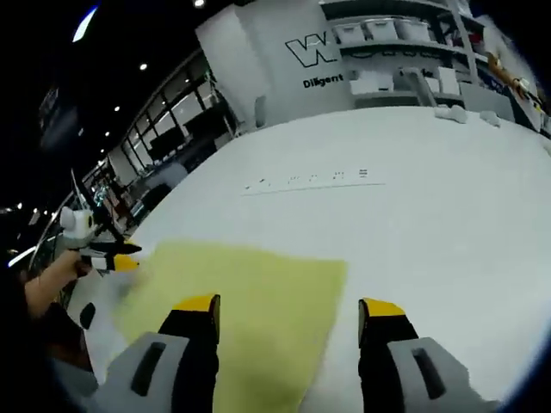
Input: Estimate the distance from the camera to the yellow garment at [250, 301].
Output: Depth: 16.9 cm.
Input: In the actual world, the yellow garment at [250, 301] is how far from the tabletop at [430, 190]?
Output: Close to 27.1 cm.
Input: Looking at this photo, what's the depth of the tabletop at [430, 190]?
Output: 19.3 cm from the camera.
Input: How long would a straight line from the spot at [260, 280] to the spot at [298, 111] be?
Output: Straight line: 251.2 cm.
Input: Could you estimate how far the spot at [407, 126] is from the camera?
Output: It's roughly 38.0 cm from the lens.
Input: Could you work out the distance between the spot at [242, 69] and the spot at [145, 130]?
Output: They're about 384.4 cm apart.
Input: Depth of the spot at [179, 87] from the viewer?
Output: 263.9 cm.
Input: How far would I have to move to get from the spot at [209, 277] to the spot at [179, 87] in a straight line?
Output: I'd say 428.9 cm.
